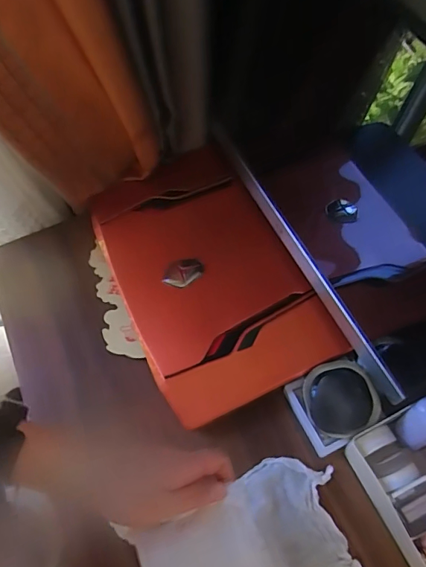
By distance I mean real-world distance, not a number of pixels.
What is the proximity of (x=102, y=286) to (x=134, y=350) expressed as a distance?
112 mm

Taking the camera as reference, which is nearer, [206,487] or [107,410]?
[206,487]

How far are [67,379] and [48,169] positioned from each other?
0.940 feet

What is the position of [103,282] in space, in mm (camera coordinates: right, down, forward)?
(-158, -2, 653)

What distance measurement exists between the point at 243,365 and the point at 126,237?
0.267 meters

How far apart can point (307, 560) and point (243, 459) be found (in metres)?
0.121

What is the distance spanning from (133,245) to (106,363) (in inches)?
7.02

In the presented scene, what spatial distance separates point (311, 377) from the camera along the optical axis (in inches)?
20.80

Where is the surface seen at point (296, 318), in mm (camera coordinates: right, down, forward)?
(105, 43, 565)

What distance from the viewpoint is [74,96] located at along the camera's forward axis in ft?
1.706

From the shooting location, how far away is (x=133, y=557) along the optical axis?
1.583ft

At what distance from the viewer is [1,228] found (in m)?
0.714

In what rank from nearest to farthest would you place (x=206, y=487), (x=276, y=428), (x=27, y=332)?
(x=206, y=487) → (x=276, y=428) → (x=27, y=332)

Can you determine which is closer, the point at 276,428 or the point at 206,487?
the point at 206,487

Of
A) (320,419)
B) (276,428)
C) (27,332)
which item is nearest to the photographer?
(320,419)

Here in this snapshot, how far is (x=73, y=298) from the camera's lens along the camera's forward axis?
64.2 centimetres

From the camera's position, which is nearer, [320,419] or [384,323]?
[320,419]

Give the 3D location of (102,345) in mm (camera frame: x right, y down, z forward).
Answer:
(-149, 84, 606)

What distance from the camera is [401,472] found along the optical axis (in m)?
0.468

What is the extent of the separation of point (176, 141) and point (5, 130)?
24.8 centimetres

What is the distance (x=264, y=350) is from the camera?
55.1cm

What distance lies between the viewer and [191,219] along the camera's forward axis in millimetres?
659

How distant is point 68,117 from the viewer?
548mm
